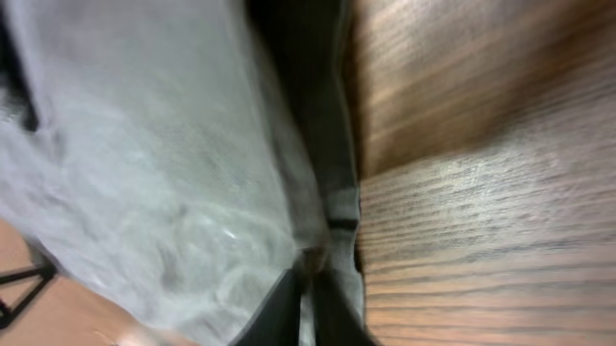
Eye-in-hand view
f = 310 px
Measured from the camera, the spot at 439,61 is 7 centimetres away.
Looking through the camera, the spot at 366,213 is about 11 centimetres away.
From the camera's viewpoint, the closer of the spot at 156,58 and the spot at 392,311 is the spot at 156,58.
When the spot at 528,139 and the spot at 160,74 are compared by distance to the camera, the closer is the spot at 528,139.
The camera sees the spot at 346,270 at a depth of 13 centimetres.
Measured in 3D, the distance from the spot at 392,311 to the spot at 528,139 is 10 centimetres.
